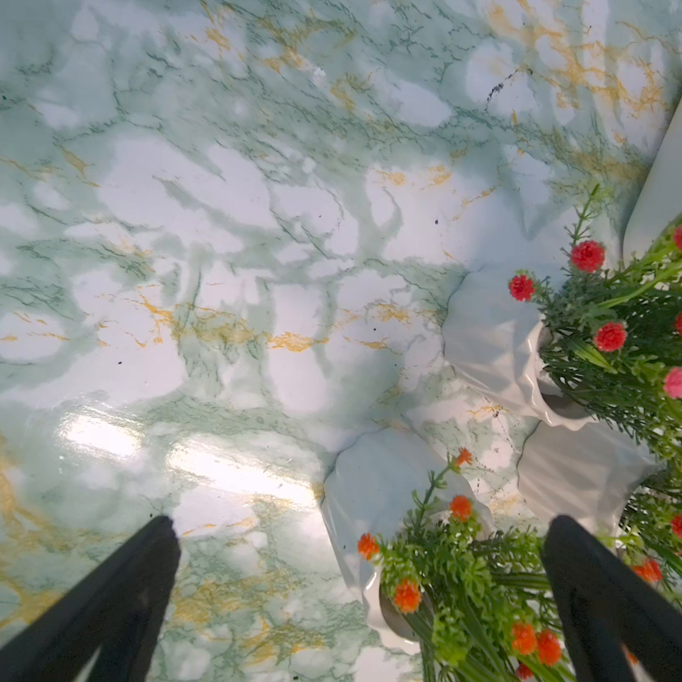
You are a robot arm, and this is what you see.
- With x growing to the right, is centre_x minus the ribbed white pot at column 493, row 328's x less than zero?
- yes
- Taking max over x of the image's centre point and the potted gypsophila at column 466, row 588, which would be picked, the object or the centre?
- the object
